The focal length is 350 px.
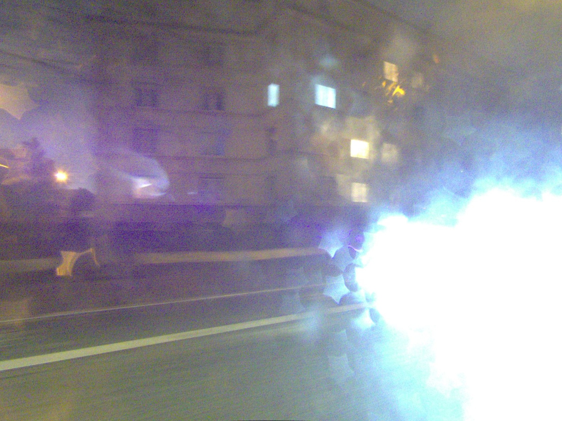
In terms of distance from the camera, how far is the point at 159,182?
75.4 ft

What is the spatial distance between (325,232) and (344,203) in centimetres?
1032

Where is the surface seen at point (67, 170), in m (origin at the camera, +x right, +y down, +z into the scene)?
(-8.19, -1.47, 13.09)

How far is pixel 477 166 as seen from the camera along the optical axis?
32819mm

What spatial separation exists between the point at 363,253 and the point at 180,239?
6.85 metres

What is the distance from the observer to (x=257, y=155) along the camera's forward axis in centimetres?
2406

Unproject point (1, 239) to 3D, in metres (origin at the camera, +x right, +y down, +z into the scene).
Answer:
(-6.74, 0.67, 8.16)

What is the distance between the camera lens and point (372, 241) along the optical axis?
49.9 feet

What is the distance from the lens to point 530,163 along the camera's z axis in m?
40.2

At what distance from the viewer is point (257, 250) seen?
38.6 ft

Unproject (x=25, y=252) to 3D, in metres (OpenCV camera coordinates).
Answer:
(-6.33, 1.00, 8.39)

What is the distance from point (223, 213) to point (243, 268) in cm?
1455

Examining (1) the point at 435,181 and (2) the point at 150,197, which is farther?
(1) the point at 435,181

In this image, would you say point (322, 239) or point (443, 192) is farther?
point (443, 192)

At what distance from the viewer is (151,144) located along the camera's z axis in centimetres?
2318

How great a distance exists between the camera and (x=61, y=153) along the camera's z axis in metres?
12.5

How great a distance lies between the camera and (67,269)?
26.1 feet

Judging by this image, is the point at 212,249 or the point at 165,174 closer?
the point at 212,249

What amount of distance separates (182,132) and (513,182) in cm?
3371

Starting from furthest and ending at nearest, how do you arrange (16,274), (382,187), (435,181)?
(435,181), (382,187), (16,274)

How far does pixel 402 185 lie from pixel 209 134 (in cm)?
1482

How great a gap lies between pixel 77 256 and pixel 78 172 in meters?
5.13

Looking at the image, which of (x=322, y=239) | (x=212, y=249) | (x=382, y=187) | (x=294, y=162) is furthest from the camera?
(x=382, y=187)
